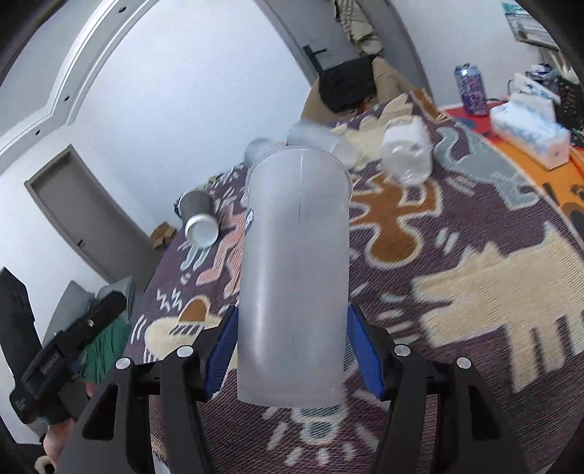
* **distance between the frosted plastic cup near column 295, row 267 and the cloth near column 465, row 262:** 155mm
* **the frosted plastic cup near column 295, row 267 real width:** 59mm
